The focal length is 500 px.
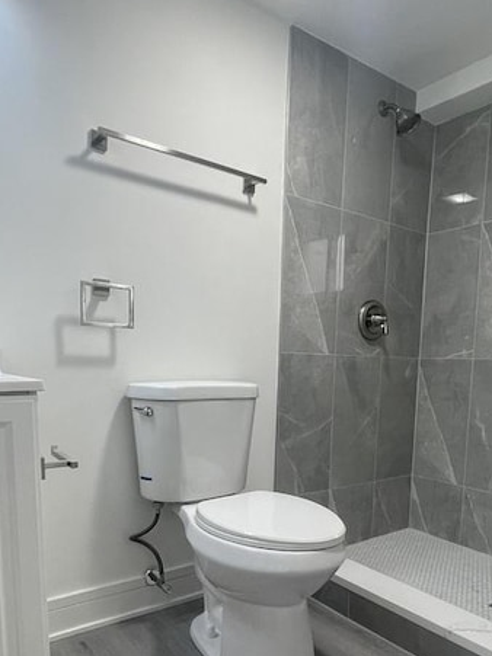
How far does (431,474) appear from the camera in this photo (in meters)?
2.25

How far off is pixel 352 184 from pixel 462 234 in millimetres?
558

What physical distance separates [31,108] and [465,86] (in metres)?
1.66

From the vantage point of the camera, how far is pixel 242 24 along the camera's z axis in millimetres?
1941

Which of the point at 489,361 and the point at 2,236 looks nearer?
the point at 2,236

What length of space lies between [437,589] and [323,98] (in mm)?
1899

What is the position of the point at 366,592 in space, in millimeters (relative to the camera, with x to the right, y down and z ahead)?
(400, 882, 1493)

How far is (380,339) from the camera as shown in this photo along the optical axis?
2.24 meters

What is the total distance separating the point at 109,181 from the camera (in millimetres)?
1642

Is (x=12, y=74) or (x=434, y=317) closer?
(x=12, y=74)

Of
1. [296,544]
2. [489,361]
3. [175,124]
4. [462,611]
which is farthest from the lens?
[489,361]

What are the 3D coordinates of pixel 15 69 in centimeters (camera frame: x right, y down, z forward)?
(-61, -66, 152)

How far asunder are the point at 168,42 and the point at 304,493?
1633 millimetres

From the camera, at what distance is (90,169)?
1611mm

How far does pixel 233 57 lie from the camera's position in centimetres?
191

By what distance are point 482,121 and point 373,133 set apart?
1.58 ft

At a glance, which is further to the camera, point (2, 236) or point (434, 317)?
point (434, 317)

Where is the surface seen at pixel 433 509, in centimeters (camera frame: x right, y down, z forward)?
(90, 88, 222)

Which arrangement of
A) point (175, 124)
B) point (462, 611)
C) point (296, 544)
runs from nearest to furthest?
point (296, 544), point (462, 611), point (175, 124)

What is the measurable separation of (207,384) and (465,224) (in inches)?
57.3

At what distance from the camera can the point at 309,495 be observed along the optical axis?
1964mm

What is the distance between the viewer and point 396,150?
2.33 m

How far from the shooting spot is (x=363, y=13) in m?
1.98
